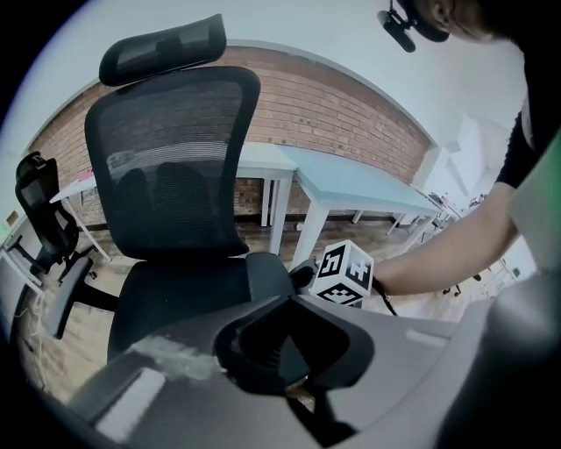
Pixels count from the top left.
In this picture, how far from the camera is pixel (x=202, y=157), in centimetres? Estimated at 25.3 centimetres.
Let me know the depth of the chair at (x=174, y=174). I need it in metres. I'd say 0.250 metres.
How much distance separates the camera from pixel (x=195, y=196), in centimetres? It's 28.9 centimetres away.
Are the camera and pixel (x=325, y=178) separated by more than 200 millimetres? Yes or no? yes
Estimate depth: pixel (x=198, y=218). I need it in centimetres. About 31.9 centimetres.
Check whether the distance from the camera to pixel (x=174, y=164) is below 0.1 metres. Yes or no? no
